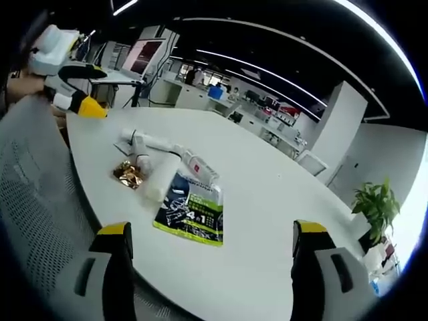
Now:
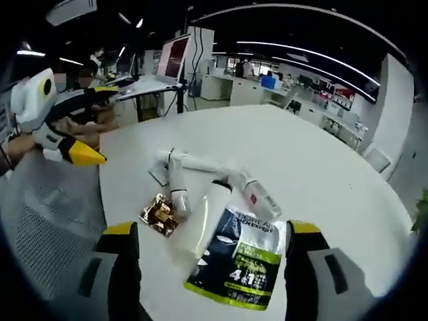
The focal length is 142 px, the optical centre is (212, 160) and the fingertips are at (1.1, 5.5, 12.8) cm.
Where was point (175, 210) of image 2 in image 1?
[140, 170]
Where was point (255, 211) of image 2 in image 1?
[198, 177]
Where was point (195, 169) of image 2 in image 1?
[152, 147]
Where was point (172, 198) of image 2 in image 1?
[137, 162]
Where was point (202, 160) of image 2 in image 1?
[159, 140]
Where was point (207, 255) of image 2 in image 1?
[167, 201]
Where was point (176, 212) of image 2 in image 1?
[141, 171]
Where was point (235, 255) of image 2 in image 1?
[187, 201]
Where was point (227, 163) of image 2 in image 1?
[176, 144]
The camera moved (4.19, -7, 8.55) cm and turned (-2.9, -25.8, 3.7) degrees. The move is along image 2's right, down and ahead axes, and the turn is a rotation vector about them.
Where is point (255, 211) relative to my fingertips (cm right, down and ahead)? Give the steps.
In image 1: (198, 177)
Lens distortion: too large to triangulate
Estimated depth ≈ 23.0 cm
Right of the camera ≈ 7.6 cm
Down from the camera ≈ 9.0 cm
From the fingertips = (right, down, depth) - fingertips = (7.6, 9.0, 23.0) - (1.1, 5.5, 12.8) = (6.5, 3.5, 10.2) cm
Between the fingers? no
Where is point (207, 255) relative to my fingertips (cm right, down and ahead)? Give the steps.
In image 1: (167, 201)
Lens distortion: too large to triangulate
Estimated depth ≈ 16.3 cm
Right of the camera ≈ -0.6 cm
Down from the camera ≈ 13.2 cm
From the fingertips = (right, down, depth) - fingertips = (-0.6, 13.2, 16.3) - (1.1, 5.5, 12.8) = (-1.7, 7.7, 3.5) cm
Between the fingers? no
